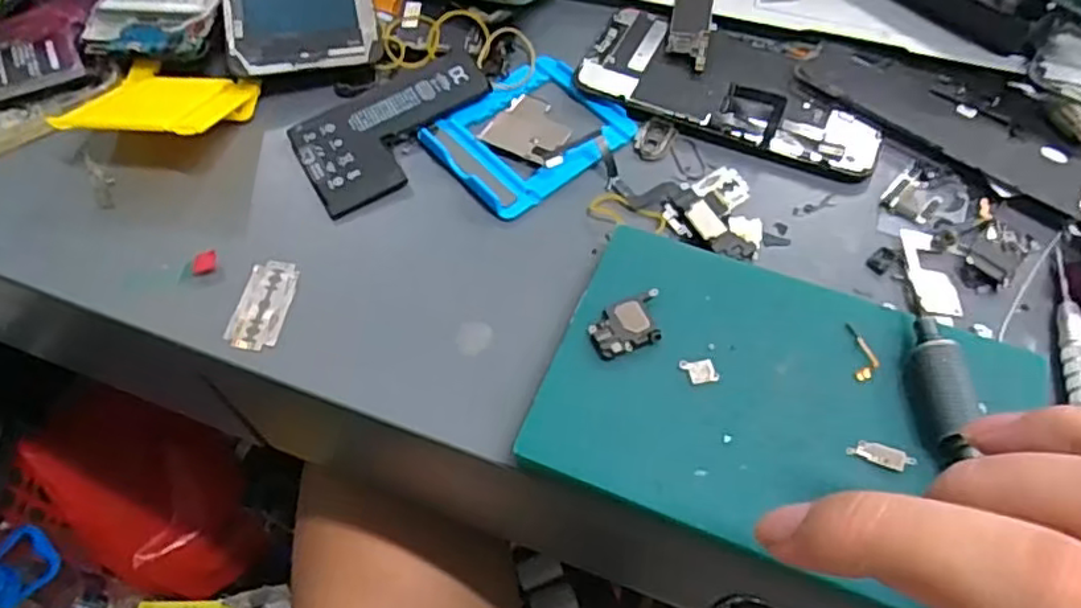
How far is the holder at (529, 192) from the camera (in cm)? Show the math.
Opposite edges: (477, 199), (617, 104)
Actual size ≈ 7.9 cm
Size in pixels = √((617 − 477)² + (199 − 104)²) = 169 px
Focal length ≈ 750 px
Depth = focal length × actual size / size in pixels = 750 × 7.9 / 169 = 35.1 cm
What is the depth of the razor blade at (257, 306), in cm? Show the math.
Opposite edges: (280, 261), (245, 350)
Actual size ≈ 4.0 cm
Size in pixels = √((280 − 245)² + (350 − 261)²) = 96 px
Depth = focal length × actual size / size in pixels = 750 × 4.0 / 96 = 31.2 cm
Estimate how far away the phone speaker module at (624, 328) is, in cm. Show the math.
Opposite edges: (657, 288), (602, 359)
Actual size ≈ 3.4 cm
Size in pixels = √((657 − 602)² + (359 − 288)²) = 90 px
Depth = focal length × actual size / size in pixels = 750 × 3.4 / 90 = 28.3 cm
